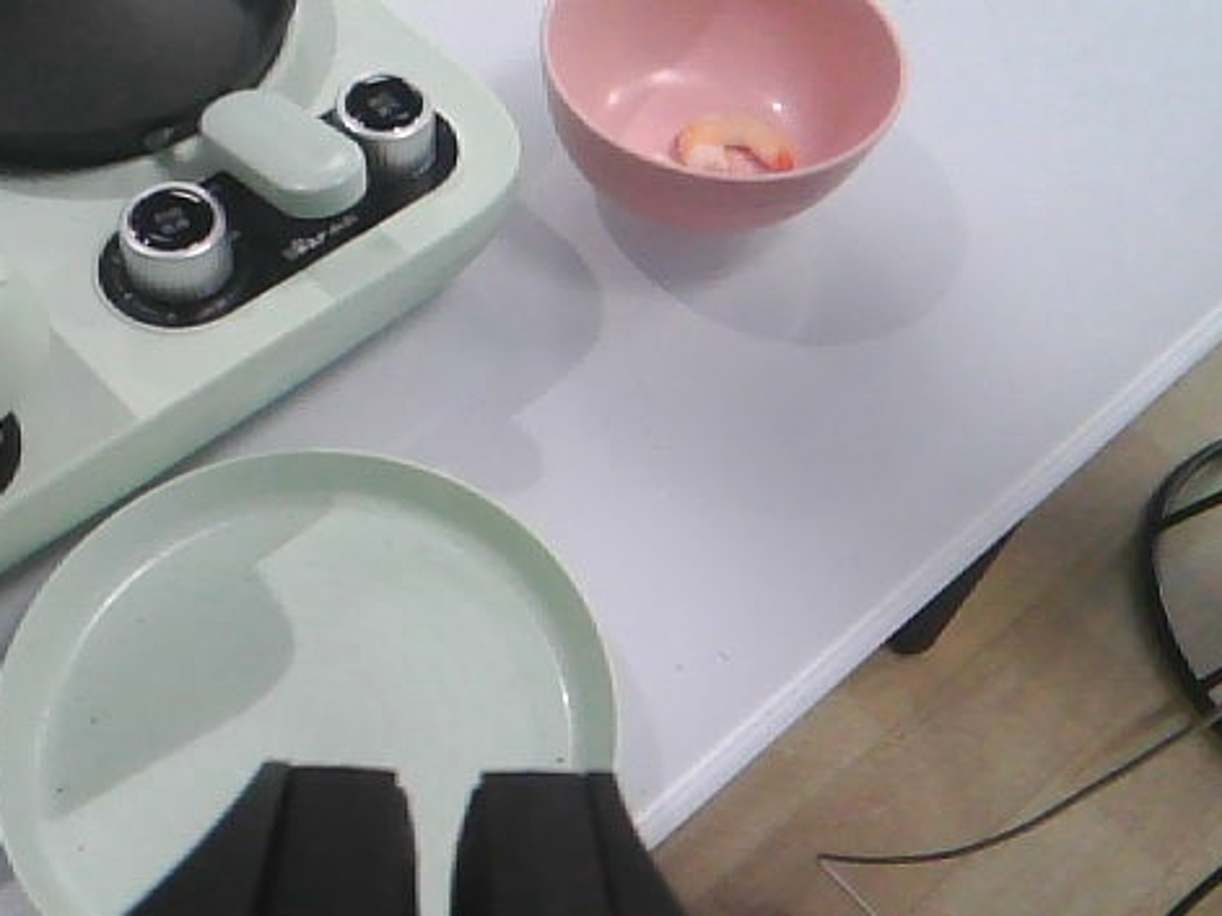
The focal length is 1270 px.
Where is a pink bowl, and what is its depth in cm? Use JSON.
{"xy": [636, 66], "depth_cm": 51.8}
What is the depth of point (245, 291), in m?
0.40
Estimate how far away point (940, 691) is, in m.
1.30
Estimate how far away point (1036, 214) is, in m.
0.52
